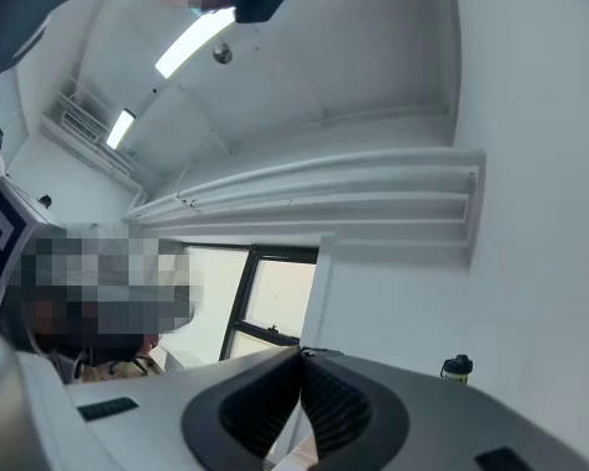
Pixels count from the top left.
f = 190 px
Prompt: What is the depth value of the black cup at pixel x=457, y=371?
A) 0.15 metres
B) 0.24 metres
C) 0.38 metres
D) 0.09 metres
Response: C) 0.38 metres

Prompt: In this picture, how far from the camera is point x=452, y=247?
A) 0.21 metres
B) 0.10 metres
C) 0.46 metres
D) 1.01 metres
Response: D) 1.01 metres

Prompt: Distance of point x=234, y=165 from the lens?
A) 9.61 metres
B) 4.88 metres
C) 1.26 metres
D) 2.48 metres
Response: D) 2.48 metres

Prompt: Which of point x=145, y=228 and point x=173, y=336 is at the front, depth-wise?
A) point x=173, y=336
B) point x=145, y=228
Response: A) point x=173, y=336

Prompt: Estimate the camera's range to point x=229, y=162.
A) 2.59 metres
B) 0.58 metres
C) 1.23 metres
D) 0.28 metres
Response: A) 2.59 metres

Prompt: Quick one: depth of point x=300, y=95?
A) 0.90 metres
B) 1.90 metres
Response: B) 1.90 metres

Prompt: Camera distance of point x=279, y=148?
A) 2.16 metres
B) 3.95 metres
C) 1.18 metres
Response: A) 2.16 metres

